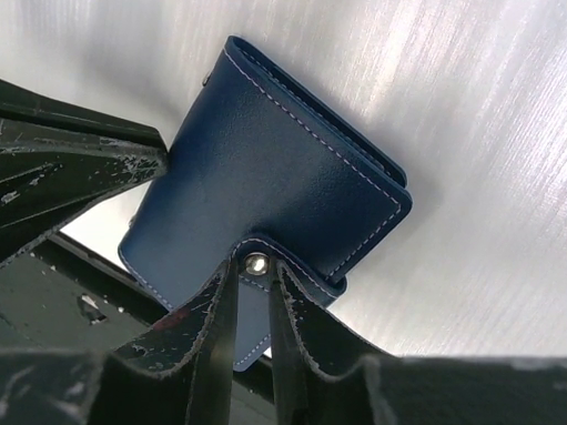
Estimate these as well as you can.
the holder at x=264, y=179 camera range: 5.5 inches
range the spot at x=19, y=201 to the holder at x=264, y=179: 3.1 inches
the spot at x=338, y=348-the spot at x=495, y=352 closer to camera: The spot at x=338, y=348
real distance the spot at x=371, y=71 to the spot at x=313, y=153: 1.2 inches
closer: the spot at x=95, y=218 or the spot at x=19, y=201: The spot at x=19, y=201
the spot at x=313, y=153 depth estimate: 5.1 inches
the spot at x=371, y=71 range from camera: 5.1 inches
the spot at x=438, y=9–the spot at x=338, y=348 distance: 3.7 inches
